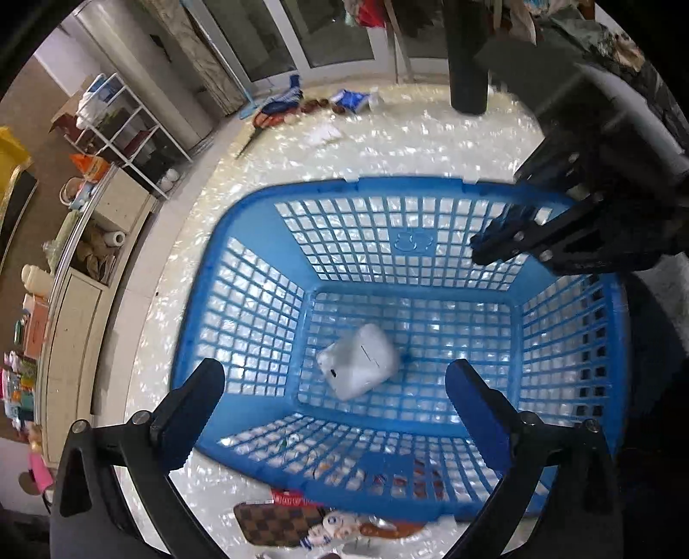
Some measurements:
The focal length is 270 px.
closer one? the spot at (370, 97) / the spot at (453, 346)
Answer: Of the spot at (370, 97) and the spot at (453, 346), the one in front from the camera's view is the spot at (453, 346).
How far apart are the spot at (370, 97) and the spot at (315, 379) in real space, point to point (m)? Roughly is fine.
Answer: From the spot at (370, 97) to the spot at (315, 379) it is 0.47 meters.
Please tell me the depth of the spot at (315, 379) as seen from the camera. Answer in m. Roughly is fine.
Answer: Looking through the camera, the spot at (315, 379) is about 0.26 meters away.
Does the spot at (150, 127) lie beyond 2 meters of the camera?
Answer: no
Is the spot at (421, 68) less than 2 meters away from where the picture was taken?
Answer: yes
